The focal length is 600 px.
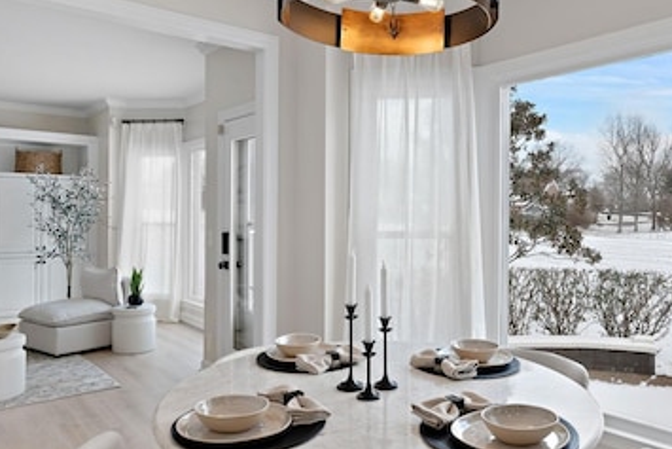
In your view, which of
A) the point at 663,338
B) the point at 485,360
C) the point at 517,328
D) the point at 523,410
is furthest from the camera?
the point at 517,328

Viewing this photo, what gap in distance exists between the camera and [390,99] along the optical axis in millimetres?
3487

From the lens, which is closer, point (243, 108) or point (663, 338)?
point (663, 338)

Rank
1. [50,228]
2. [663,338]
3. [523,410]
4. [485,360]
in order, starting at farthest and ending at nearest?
[50,228] → [663,338] → [485,360] → [523,410]

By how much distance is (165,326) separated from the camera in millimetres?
6909

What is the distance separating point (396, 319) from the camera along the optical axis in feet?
11.5

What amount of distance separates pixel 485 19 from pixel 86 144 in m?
7.06

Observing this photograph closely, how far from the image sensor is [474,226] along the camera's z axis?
3.31m

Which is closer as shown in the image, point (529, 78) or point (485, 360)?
point (485, 360)

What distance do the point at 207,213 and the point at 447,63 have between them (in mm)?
2443

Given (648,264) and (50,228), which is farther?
(50,228)

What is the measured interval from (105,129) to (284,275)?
4772 millimetres

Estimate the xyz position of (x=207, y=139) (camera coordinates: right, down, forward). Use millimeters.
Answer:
(-1037, -695, 5033)

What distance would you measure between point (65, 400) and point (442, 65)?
132 inches

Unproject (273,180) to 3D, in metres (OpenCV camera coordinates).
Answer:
(-0.38, -0.27, 3.80)

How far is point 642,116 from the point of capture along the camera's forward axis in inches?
113

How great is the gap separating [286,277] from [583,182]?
1.86m

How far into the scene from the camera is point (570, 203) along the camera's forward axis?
10.4 feet

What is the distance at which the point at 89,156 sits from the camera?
7.93m

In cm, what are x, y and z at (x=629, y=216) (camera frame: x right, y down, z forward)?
(149, -4, 292)

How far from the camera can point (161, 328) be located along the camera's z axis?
6792mm

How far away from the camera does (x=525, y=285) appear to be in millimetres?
3403

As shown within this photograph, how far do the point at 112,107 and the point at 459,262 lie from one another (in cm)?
537
